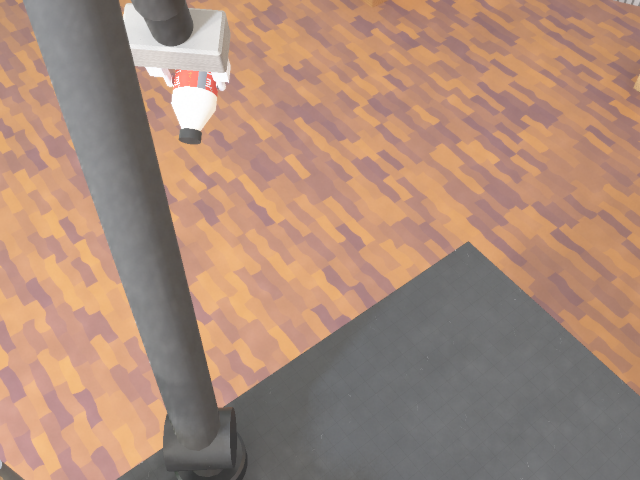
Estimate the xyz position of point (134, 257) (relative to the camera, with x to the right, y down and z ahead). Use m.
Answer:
(-0.154, 0.014, 0.545)

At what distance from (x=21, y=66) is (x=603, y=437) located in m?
2.682

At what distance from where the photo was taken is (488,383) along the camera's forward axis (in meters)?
0.961

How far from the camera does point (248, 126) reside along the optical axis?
254.3cm

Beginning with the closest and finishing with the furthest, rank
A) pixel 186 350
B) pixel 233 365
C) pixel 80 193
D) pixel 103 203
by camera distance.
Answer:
pixel 103 203, pixel 186 350, pixel 233 365, pixel 80 193

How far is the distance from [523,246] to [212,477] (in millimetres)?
1594

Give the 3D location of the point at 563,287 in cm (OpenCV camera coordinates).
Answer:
(77.5, 15.1, 209.3)

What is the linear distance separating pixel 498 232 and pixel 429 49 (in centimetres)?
99.0

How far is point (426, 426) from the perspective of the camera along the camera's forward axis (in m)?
0.924

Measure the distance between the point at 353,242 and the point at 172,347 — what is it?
1.594 metres

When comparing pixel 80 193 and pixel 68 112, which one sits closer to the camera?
pixel 68 112

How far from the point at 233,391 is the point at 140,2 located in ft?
4.663

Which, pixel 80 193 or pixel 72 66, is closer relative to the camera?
pixel 72 66

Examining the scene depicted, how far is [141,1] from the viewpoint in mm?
641

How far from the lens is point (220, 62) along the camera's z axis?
76.5 centimetres

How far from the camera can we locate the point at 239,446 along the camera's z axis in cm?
87.5

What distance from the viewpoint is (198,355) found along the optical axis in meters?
0.675

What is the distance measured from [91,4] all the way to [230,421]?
539 mm

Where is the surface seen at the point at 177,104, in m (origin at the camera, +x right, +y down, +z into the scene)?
(-0.191, -0.181, 0.881)

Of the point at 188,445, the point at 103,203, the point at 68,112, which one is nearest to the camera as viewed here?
the point at 68,112

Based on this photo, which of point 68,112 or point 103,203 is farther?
point 103,203

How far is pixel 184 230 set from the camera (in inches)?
88.40

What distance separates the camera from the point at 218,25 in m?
0.749
